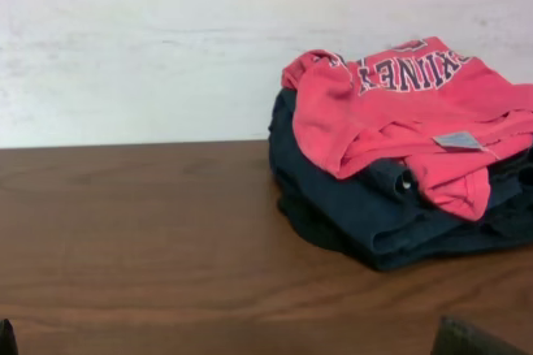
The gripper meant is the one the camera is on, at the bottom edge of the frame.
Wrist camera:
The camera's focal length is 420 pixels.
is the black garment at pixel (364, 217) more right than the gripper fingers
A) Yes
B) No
A
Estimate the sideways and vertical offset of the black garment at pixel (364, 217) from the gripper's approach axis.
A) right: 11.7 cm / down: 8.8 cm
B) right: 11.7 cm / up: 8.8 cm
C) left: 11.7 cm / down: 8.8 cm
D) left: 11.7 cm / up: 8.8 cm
A
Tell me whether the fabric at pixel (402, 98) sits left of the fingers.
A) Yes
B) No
B
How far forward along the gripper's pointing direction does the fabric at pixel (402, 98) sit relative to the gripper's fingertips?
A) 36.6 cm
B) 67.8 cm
A
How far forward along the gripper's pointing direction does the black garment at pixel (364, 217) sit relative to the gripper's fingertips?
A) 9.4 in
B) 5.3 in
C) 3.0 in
A
